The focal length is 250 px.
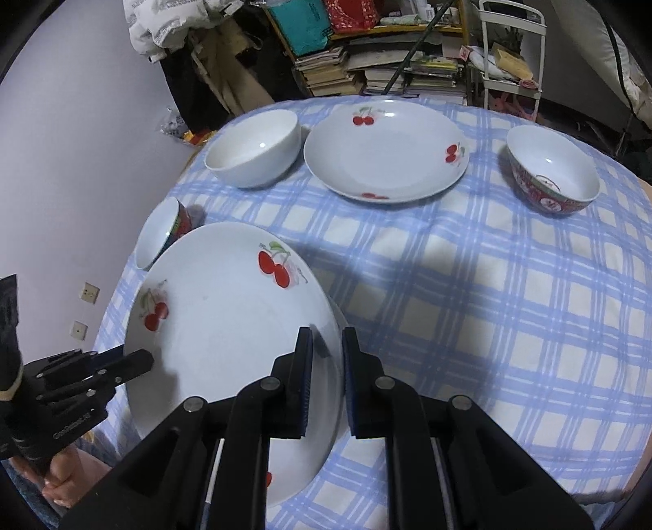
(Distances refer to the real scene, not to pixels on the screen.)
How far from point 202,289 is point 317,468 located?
14.6 cm

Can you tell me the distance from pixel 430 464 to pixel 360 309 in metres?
0.167

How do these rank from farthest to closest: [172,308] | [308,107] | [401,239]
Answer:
1. [308,107]
2. [401,239]
3. [172,308]

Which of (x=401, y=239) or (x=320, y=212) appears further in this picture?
(x=320, y=212)

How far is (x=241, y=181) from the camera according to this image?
0.927 feet

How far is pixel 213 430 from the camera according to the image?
0.063 metres

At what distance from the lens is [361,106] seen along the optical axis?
288 millimetres

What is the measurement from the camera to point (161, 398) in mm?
154

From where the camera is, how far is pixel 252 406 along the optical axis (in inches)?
2.58

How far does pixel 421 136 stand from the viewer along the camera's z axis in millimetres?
270

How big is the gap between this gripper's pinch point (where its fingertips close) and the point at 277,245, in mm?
57

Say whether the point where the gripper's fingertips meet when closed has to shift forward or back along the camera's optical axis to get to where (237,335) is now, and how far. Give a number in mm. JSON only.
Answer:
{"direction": "forward", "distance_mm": 30}

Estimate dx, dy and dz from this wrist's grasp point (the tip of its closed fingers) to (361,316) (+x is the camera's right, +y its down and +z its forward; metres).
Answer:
(0.029, 0.002, 0.078)

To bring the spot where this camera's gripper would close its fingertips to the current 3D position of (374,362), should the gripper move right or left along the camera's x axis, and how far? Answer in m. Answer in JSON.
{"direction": "right", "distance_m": 0.018}

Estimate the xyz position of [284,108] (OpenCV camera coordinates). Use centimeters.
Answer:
(-8.0, -31.6, 41.1)

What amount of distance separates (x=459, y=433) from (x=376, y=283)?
16.5 cm

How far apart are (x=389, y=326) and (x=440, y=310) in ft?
0.145

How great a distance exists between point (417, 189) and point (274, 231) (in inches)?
6.24

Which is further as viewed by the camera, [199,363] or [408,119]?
[408,119]

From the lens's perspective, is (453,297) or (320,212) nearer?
(453,297)

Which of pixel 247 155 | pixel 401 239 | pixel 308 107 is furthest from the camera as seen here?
pixel 308 107

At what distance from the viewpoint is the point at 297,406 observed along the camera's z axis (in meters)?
0.071

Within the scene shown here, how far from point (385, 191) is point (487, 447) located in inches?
9.50

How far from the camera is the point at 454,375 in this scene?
16.4 centimetres

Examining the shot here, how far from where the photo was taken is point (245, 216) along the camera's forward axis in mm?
300

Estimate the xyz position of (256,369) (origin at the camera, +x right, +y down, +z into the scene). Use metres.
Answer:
(-0.044, 0.063, 0.148)

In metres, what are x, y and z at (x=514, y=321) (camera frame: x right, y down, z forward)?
(0.154, 0.042, 0.160)
